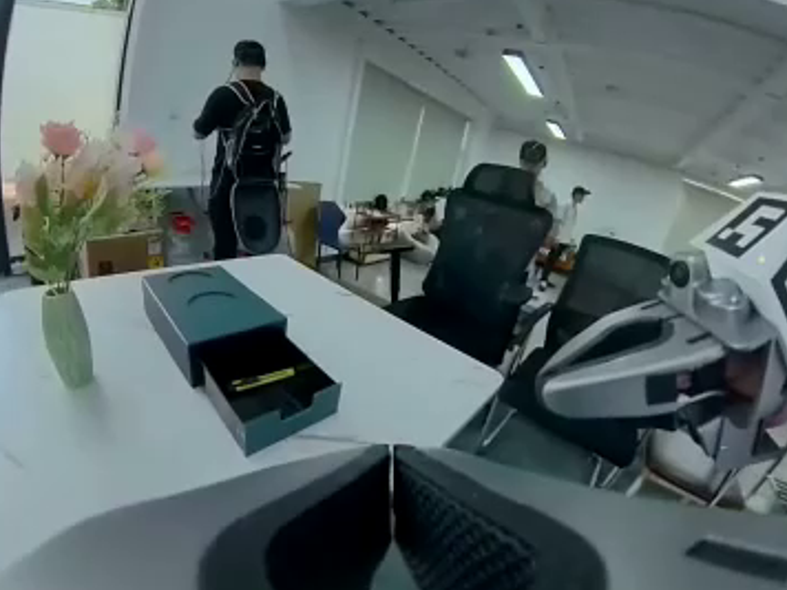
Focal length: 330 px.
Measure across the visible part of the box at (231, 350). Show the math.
True size ≈ 15.5 cm
Edge pixels: (190, 383), (279, 313)
Size in the image = √((279 - 190)² + (383 - 313)²) = 113 px
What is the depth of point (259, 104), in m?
1.816
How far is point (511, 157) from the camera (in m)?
5.777
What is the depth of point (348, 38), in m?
3.156
